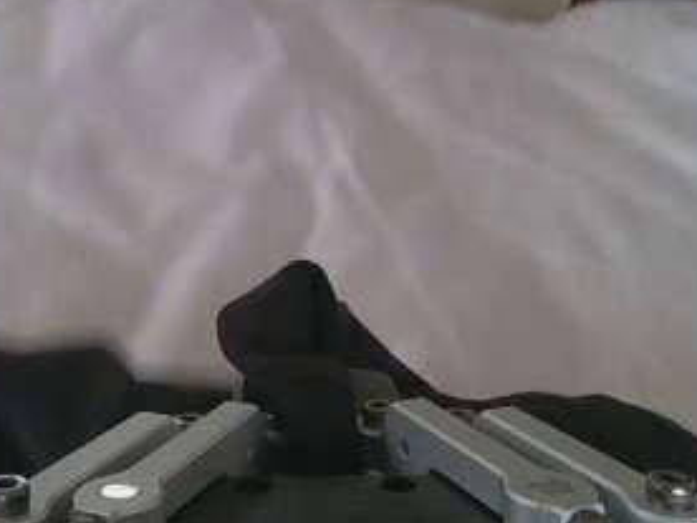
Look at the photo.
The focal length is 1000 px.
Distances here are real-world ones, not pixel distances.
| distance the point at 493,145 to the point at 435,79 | 180 mm |
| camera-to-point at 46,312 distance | 431 mm |
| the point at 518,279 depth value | 610 mm |
